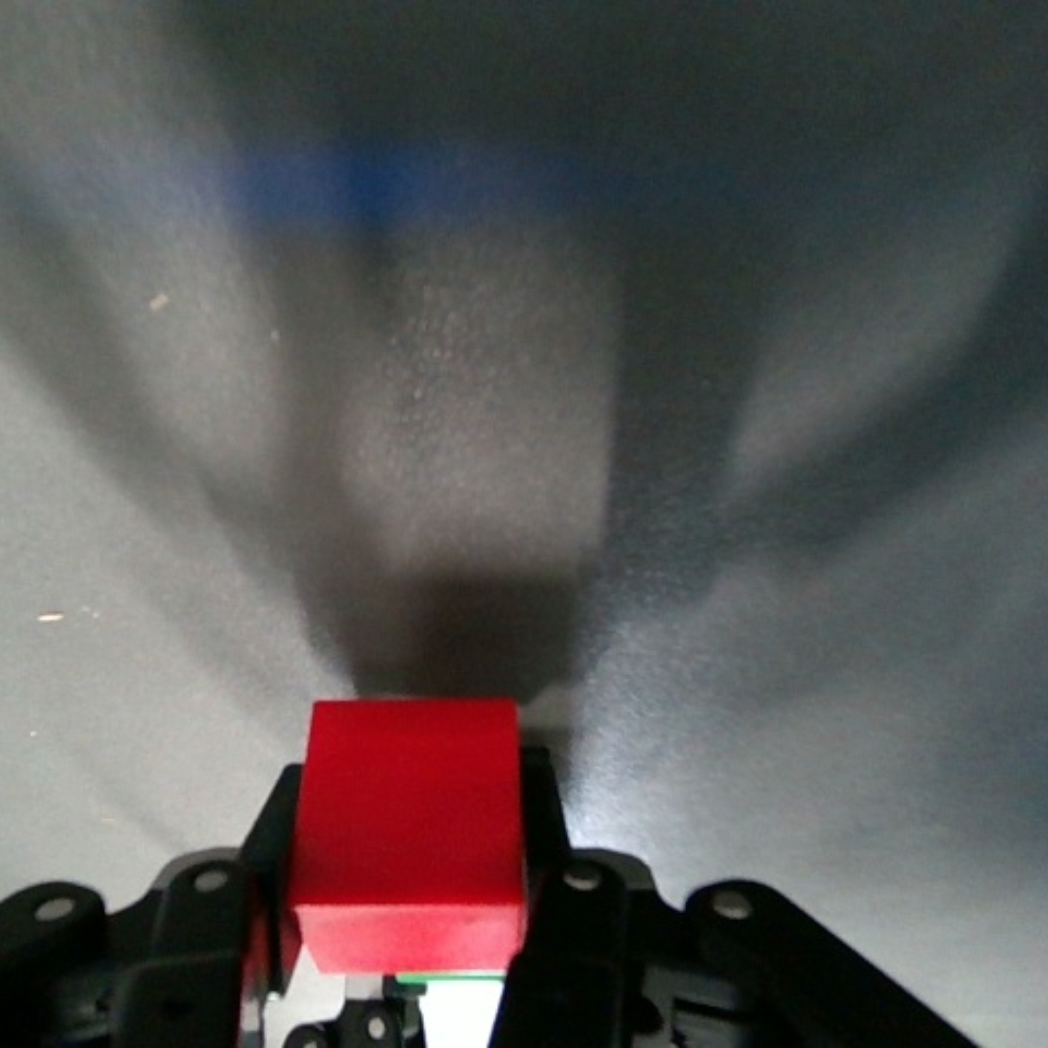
Grasp planning: width of the red cube @ x=409, y=830? In cm, please. No need to be exact. Answer: 3
please estimate depth for the red cube @ x=409, y=830
In cm, please. No need to be exact. Answer: 13
